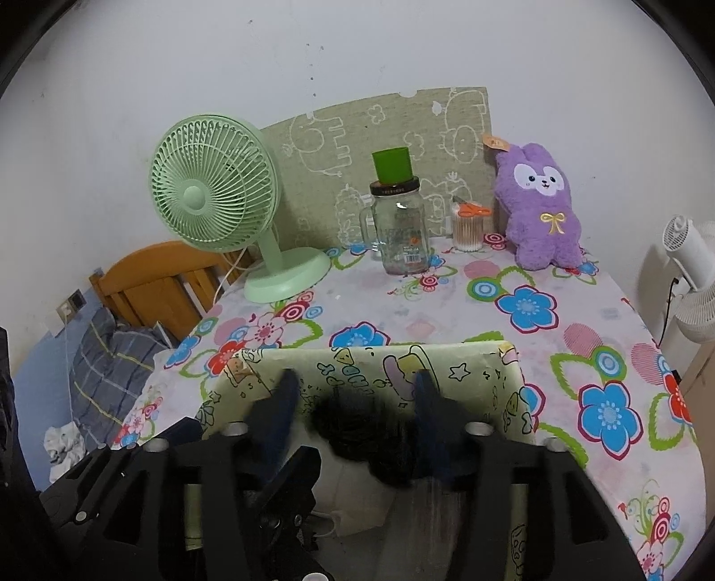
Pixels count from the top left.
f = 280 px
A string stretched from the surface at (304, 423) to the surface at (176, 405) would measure 8 inches.
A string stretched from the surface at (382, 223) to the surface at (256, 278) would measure 10 inches.
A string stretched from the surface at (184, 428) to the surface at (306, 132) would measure 20 inches.
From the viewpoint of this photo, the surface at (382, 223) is 15 inches away.
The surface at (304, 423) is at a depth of 8 inches.
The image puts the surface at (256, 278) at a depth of 19 inches.
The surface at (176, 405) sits 12 inches from the camera.
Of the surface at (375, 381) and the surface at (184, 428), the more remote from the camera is the surface at (375, 381).
